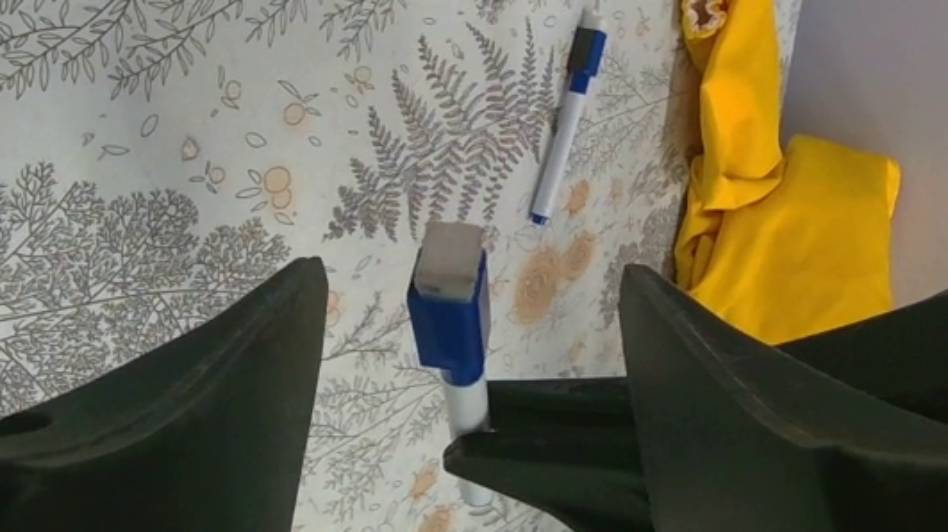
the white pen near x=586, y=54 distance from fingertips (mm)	263
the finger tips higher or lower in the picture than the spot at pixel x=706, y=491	higher
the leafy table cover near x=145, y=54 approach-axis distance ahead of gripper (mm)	91
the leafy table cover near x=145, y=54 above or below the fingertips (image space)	above
